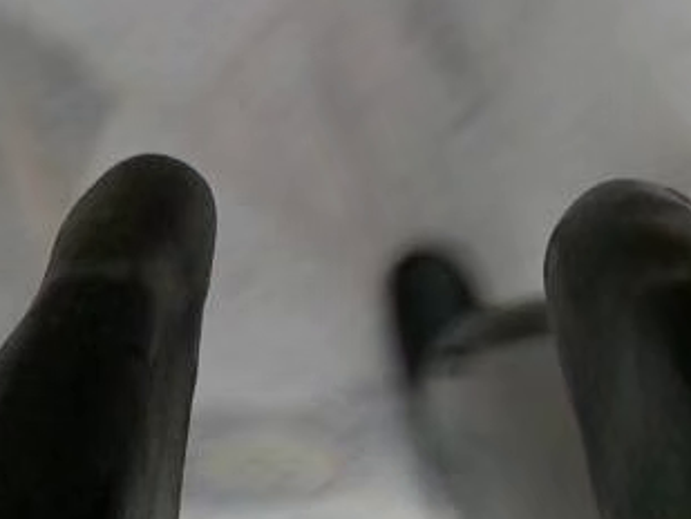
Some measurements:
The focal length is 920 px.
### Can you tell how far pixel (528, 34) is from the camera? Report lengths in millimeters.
619 mm

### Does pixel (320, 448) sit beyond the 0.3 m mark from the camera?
yep

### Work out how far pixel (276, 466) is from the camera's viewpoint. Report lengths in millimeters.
667 mm

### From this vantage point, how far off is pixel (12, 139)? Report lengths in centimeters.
62.3 cm

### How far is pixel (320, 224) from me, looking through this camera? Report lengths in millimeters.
637 mm

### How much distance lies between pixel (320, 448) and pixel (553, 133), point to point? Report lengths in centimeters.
27.8 cm

